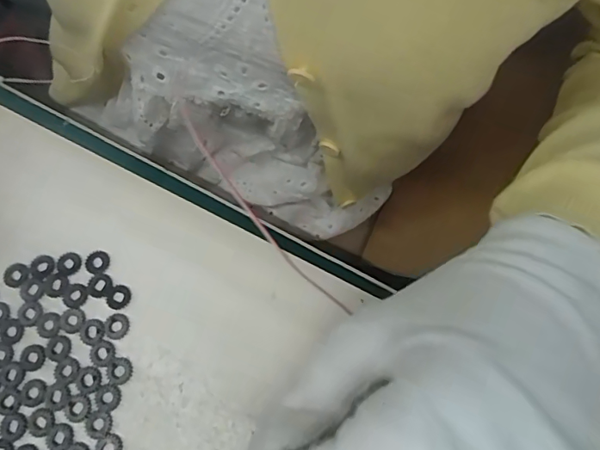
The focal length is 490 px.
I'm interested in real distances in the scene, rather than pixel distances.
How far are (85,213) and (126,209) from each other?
0.75 inches

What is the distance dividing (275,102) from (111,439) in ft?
0.557

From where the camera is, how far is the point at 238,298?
21.8 cm

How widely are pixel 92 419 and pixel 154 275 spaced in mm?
61

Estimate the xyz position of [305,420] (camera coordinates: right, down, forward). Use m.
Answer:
(0.001, 0.064, 0.169)

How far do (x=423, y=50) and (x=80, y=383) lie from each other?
7.73 inches

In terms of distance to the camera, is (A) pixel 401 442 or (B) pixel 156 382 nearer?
(A) pixel 401 442

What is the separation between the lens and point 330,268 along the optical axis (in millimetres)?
224

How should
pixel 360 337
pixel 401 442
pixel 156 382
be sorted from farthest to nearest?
1. pixel 156 382
2. pixel 360 337
3. pixel 401 442

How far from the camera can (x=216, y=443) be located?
0.658 ft

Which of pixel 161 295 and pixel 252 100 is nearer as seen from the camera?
pixel 161 295

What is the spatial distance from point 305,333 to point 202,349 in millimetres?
44

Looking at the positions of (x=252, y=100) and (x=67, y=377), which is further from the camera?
(x=252, y=100)

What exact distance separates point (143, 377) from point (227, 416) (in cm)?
3.8

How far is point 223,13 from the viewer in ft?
0.675

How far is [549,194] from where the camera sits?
0.702 feet

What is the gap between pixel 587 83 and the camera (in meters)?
0.276

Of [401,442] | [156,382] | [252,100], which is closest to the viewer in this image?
[401,442]

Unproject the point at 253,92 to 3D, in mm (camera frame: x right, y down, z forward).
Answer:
(-24, -68, 250)

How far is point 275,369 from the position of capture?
8.22 inches

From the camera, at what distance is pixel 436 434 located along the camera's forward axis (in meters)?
0.143

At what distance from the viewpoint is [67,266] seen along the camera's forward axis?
22.0 centimetres

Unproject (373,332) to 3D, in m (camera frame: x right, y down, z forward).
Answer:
(0.026, 0.039, 0.183)
